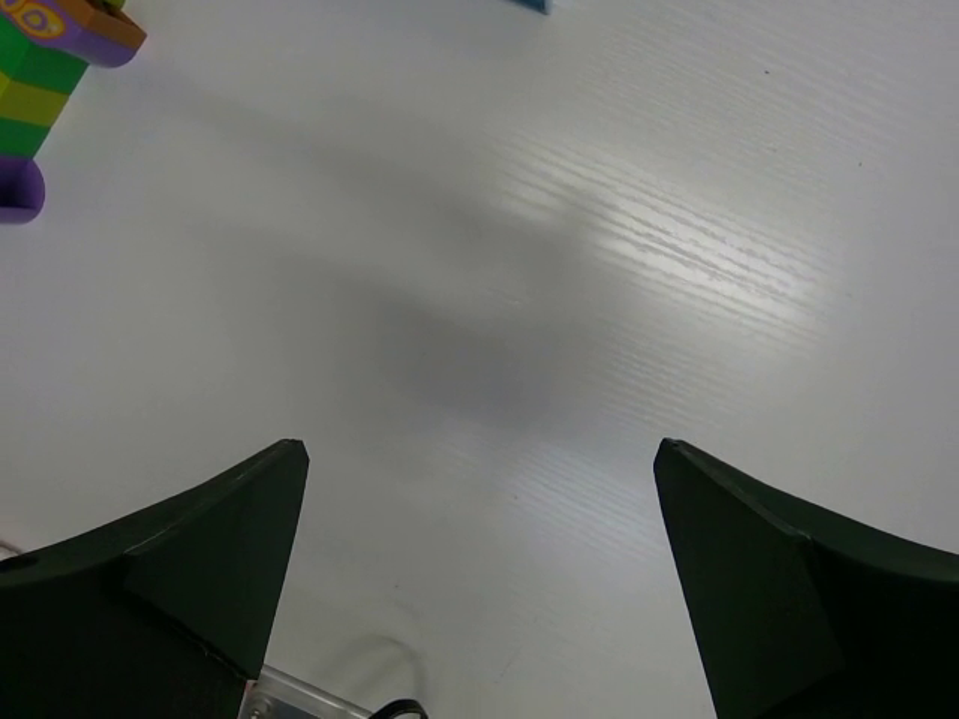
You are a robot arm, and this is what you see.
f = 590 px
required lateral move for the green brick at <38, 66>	left
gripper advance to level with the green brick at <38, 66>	7.1 inches
